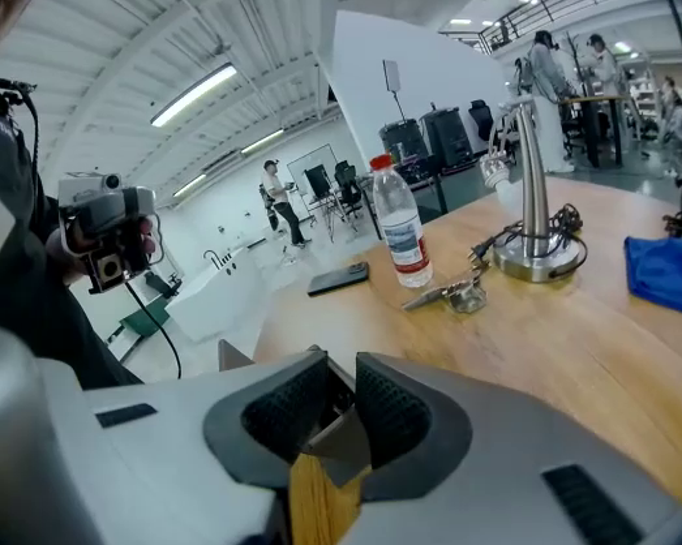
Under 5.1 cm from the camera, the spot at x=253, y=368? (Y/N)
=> N
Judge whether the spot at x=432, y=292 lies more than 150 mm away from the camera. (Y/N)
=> Y
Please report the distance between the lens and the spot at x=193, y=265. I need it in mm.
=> Approximately 4895 mm
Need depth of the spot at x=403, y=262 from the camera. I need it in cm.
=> Approximately 32.2 cm
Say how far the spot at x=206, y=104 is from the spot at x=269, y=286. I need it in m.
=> Approximately 3.087 m
